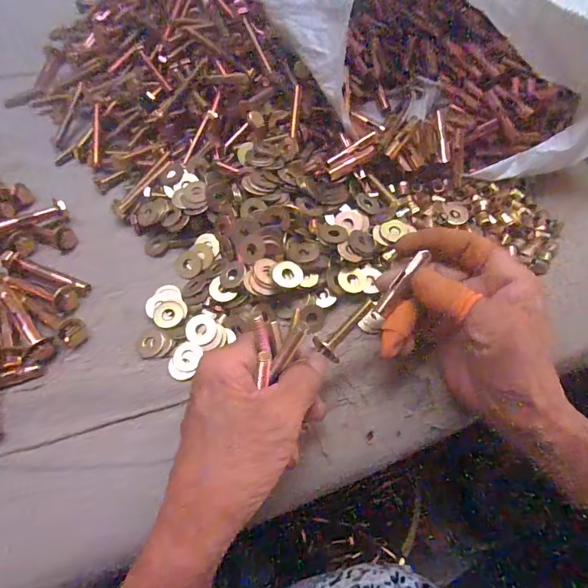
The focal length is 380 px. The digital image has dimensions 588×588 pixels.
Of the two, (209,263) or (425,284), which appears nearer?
(425,284)

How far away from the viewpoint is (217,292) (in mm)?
272

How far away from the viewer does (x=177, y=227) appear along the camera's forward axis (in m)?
0.30

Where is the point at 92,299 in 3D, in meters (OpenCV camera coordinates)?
(-0.151, 0.004, 0.287)

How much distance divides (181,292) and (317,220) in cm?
11.5

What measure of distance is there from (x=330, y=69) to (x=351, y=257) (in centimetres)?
14.4

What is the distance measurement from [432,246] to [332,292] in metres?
0.08

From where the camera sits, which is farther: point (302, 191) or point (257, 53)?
point (257, 53)

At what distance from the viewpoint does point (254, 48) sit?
1.052 feet

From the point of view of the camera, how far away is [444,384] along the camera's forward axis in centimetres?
25.1

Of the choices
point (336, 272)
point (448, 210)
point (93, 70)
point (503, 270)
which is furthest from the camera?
point (93, 70)

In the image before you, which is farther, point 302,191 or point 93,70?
point 93,70

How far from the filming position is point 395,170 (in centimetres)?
31.3

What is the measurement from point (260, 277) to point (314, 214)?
2.72 inches

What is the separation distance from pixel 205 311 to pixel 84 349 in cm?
8.9

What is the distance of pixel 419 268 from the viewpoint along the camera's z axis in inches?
8.93

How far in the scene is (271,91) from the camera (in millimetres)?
327

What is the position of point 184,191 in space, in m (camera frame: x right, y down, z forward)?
(-0.085, -0.080, 0.299)

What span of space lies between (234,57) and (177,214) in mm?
144

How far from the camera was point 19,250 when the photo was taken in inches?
11.39

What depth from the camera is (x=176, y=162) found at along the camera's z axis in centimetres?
31.8

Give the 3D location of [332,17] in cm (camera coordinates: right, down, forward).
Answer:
(2.8, -19.6, 27.1)

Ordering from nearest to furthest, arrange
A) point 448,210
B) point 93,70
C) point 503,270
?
point 503,270 → point 448,210 → point 93,70
